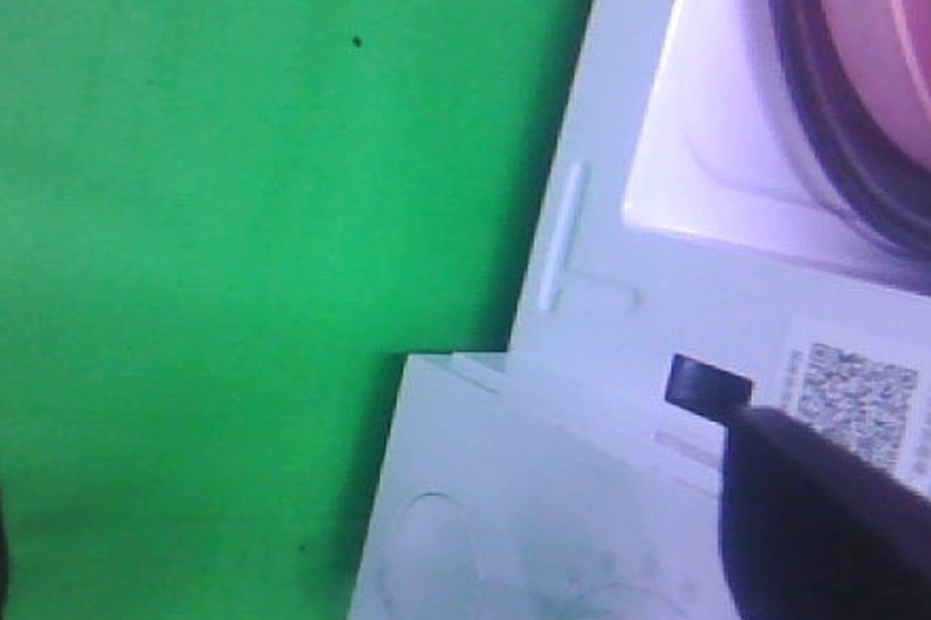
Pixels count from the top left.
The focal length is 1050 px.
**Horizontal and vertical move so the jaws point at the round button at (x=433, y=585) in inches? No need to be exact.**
right by 1, down by 3

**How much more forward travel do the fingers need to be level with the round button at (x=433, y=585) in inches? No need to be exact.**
3

